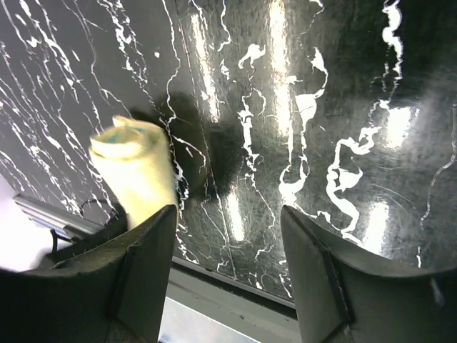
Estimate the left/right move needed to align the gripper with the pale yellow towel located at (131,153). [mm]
82 mm left

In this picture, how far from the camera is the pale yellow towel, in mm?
233 mm

